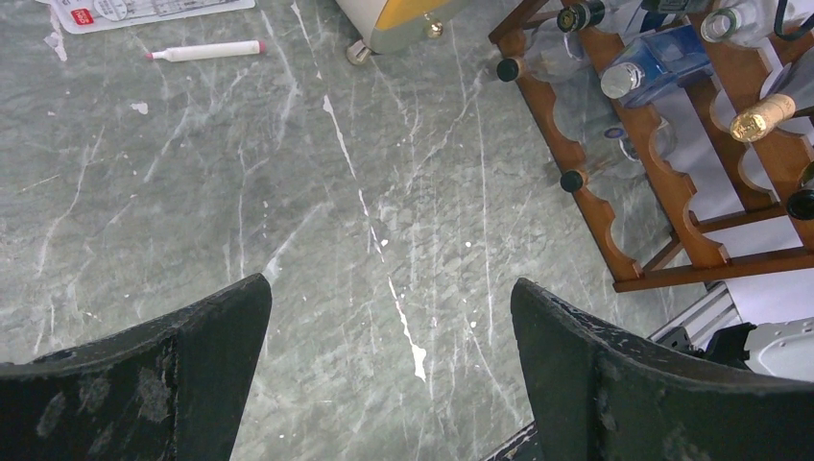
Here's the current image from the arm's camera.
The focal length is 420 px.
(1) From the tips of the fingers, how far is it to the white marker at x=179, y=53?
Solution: 0.364 meters
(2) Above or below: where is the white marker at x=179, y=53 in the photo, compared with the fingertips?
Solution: above
